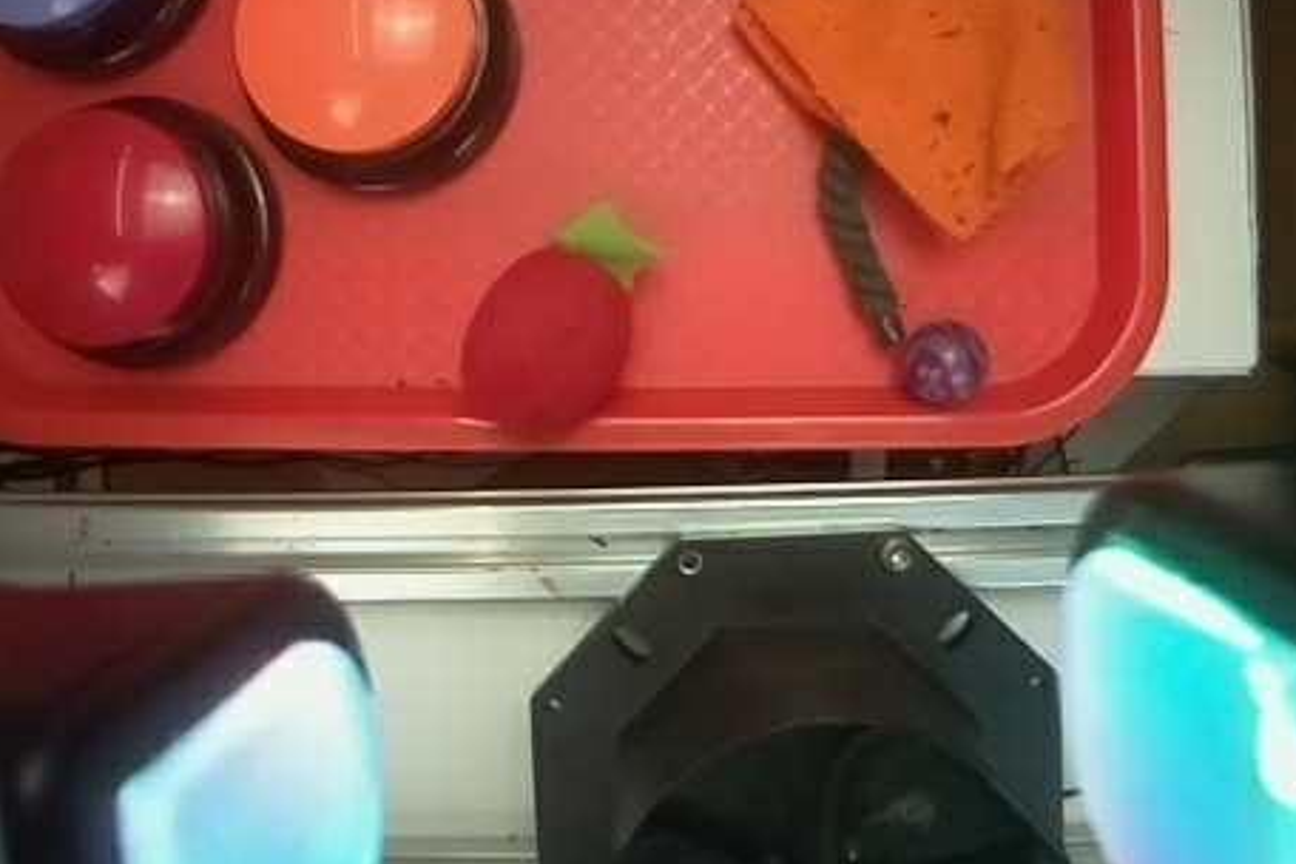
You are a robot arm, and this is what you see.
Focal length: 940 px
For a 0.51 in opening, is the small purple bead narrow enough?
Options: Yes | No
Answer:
No
